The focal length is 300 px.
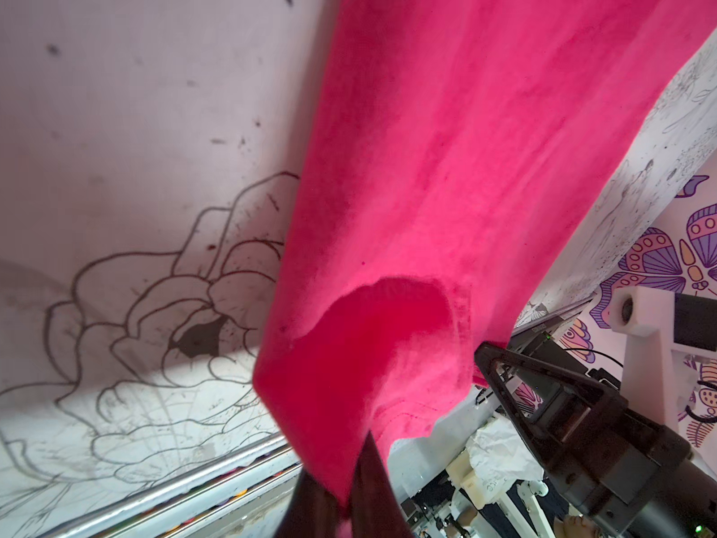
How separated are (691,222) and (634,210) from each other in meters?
0.294

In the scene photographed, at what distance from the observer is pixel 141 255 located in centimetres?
6.5

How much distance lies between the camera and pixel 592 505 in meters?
0.195

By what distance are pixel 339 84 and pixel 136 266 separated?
58mm

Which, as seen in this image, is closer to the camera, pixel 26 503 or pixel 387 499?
pixel 387 499

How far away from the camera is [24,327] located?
0.060 metres

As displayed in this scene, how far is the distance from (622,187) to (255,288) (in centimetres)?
30.3

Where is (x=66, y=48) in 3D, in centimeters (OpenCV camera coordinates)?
(-4.3, -3.0, 4.2)

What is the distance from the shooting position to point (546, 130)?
3.97 inches

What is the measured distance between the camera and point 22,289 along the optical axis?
5.6 cm

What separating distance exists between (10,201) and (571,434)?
0.288 m

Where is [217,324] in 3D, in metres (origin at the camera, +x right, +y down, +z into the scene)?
(-0.043, 0.016, 0.089)

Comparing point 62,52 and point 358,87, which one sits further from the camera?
point 358,87

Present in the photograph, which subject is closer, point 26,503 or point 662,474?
point 26,503

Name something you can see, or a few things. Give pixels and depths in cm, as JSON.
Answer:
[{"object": "crimson t-shirt", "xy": [441, 185], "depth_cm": 8.6}]

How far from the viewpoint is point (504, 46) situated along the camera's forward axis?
70mm

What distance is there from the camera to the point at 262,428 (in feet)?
0.467

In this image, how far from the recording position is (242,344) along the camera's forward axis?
0.101 meters
